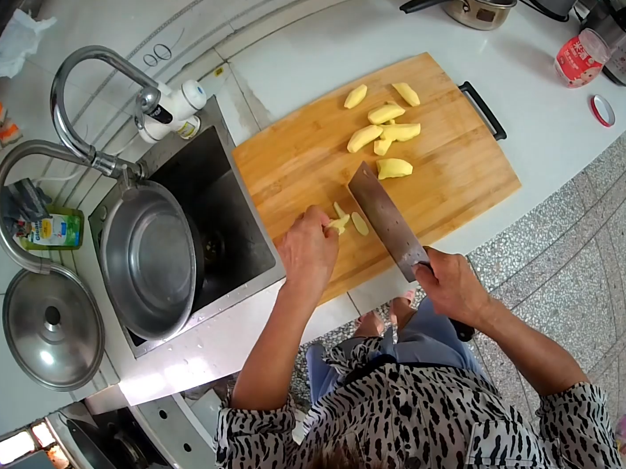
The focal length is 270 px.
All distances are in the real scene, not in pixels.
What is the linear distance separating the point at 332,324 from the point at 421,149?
0.310 m

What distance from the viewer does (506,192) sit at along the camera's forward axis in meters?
0.352

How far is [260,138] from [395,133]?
22.3 cm

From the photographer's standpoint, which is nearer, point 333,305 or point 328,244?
point 328,244

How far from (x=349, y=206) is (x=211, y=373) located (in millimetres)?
423

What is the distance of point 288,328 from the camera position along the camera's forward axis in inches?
12.01

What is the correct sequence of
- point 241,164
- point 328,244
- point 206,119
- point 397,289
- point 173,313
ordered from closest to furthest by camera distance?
point 328,244 → point 397,289 → point 241,164 → point 206,119 → point 173,313

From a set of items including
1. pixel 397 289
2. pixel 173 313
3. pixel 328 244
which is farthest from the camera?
pixel 173 313

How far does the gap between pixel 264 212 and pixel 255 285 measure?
0.414 ft

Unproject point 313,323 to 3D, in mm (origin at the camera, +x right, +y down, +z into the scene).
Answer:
(-1, 144, 425)

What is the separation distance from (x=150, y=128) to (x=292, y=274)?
395 millimetres

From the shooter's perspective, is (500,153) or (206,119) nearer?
(500,153)

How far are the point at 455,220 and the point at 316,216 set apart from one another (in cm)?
20.8

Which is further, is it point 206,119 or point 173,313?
point 173,313

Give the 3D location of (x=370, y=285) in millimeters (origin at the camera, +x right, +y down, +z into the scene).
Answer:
(89, 79, 413)

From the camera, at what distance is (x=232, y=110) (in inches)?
19.01

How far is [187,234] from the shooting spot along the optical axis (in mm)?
478

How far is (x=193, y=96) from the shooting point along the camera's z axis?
1.340 ft

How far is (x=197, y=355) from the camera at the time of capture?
48.4cm

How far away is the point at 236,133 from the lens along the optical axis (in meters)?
0.476

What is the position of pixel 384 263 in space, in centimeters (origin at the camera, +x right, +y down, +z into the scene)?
(10.4, 4.3, 38.8)

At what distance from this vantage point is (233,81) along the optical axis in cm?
49.0

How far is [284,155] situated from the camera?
0.429 meters
